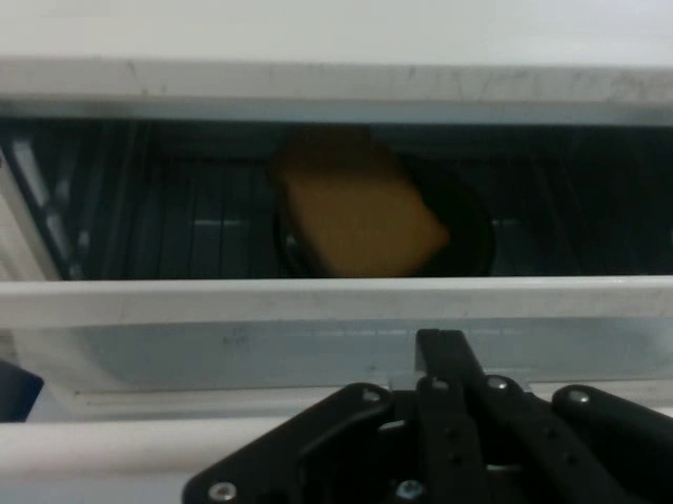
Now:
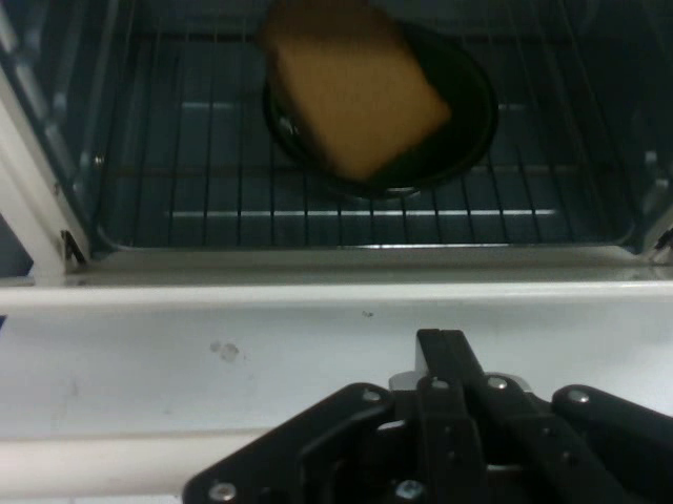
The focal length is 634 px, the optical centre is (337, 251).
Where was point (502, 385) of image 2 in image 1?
on the gripper
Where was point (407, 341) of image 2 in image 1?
hidden
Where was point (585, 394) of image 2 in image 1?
on the gripper
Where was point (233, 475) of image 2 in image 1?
on the gripper
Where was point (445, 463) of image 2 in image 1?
on the gripper
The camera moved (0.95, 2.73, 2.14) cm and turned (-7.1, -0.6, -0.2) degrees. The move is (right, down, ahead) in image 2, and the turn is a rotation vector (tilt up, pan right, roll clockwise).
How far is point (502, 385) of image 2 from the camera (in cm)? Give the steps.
Match in image 1: it moves with the camera, so can't triangulate
Depth ≈ 13.8 cm
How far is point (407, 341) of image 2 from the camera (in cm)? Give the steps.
Match in image 1: hidden, so can't triangulate
Depth ≈ 43.7 cm
